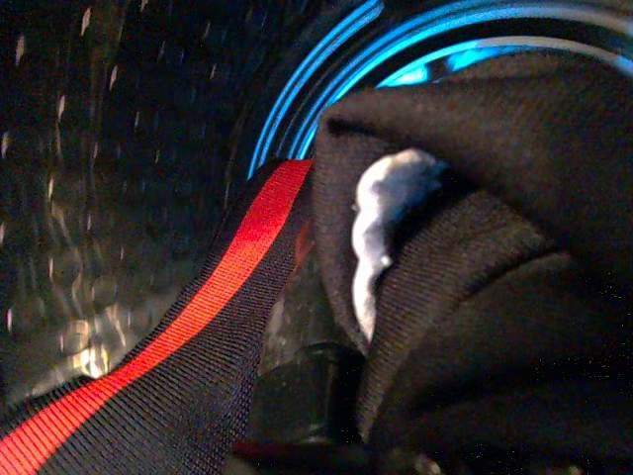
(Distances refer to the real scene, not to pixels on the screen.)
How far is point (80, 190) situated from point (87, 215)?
0.022m

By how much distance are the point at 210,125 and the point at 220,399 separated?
1.464ft

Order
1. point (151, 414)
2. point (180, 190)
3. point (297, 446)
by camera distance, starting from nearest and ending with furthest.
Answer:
point (297, 446), point (151, 414), point (180, 190)

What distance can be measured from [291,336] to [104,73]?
0.340 metres

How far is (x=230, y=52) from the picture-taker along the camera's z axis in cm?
46.8

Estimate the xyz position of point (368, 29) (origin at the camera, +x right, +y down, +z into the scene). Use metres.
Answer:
(0.062, -0.244, 0.478)

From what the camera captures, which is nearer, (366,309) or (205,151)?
(366,309)

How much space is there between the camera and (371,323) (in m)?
0.064

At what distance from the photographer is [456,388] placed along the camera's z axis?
2.53 inches

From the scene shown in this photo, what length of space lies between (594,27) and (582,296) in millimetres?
433

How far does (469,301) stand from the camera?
65 mm

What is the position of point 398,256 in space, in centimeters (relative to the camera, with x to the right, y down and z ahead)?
(1.3, 0.4, 6.3)

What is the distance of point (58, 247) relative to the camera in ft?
1.043

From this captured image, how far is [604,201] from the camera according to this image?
0.061m

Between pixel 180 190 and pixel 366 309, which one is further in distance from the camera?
pixel 180 190

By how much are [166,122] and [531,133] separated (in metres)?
0.406

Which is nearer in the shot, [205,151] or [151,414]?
[151,414]

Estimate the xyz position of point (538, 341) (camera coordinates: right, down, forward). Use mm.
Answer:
(35, 17, 63)

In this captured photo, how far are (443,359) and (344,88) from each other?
0.497 metres

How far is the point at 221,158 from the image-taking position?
0.523 metres

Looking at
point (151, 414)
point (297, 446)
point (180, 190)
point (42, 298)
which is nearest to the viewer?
point (297, 446)

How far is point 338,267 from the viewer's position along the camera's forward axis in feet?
0.212

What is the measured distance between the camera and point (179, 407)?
0.087 m
